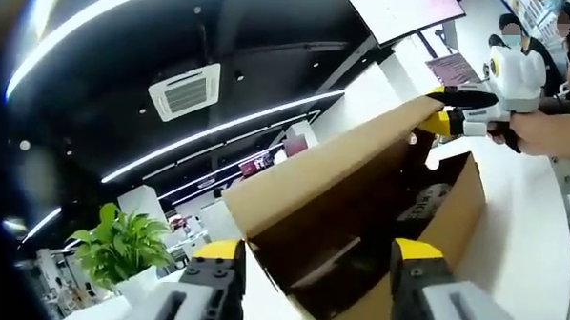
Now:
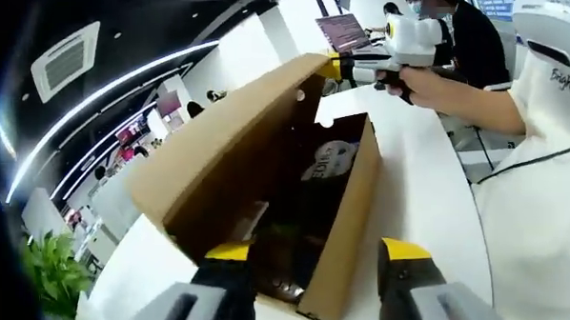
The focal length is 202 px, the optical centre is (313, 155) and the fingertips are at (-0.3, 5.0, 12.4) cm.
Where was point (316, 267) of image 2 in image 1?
[363, 297]
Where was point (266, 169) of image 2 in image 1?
[366, 205]
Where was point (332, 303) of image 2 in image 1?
out of view
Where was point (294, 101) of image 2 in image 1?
[406, 144]
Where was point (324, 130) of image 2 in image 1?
[430, 173]
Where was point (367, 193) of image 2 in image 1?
[461, 236]
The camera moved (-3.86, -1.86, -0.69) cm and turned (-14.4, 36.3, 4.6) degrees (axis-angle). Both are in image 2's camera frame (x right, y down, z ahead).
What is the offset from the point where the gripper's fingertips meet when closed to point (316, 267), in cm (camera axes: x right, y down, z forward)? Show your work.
Same point in image 1: (363, 297)
Lens distortion: too large to triangulate
Estimated depth ~ 12.9 cm
Right of the camera ~ 0.2 cm
Down from the camera ~ 8.1 cm
Offset = (right, down, depth) - fingertips = (0.2, 8.1, 12.9) - (-0.3, 5.0, 12.4) = (0.5, 3.1, 0.5) cm
If I closed now, would that point be between the fingertips? no
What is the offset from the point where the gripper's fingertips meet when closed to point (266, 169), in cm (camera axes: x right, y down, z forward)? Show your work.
Same point in image 1: (366, 205)
Lens distortion: too large to triangulate
Estimated depth ~ 31.3 cm
Right of the camera = (x - centre x) * depth / focal length = (266 - 313) * 31.3 / 202 = -7.3 cm
Down from the camera = (y - centre y) * depth / focal length = (169 - 155) * 31.3 / 202 = 2.2 cm
Offset = (right, down, depth) - fingertips = (-7.3, 2.2, 31.3) - (-0.3, 5.0, 12.4) = (-7.0, -2.8, 18.9) cm
If I closed now, would that point be between the fingertips? no
